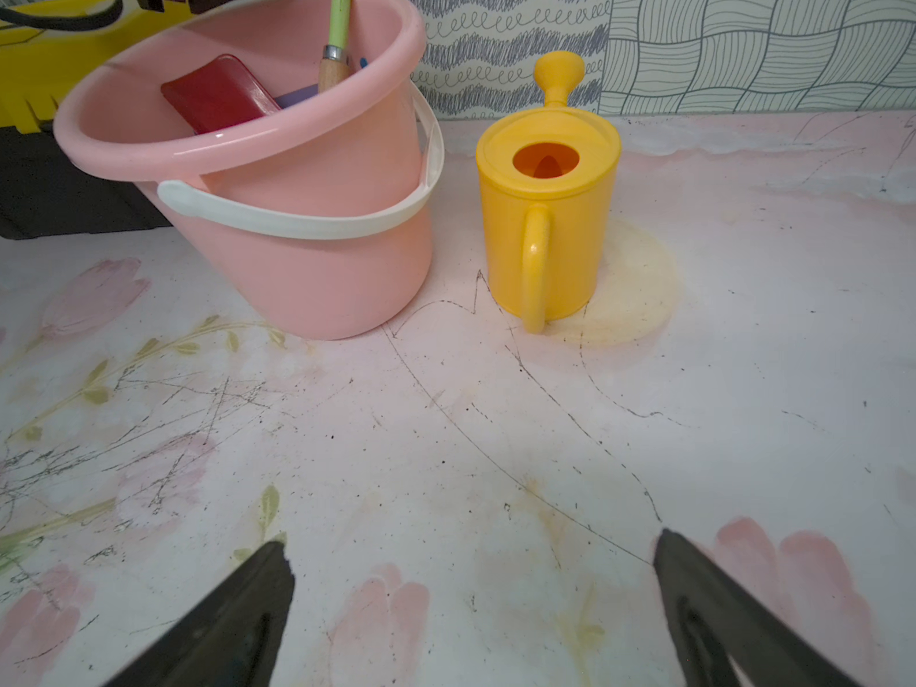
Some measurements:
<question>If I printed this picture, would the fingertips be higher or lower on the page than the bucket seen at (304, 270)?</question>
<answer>In the picture, the fingertips appear lower than the bucket seen at (304, 270).</answer>
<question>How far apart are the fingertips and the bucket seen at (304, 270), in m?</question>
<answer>My estimate: 0.214 metres.</answer>
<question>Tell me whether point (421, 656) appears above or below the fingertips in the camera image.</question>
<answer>Point (421, 656) appears below the fingertips in the camera image.</answer>
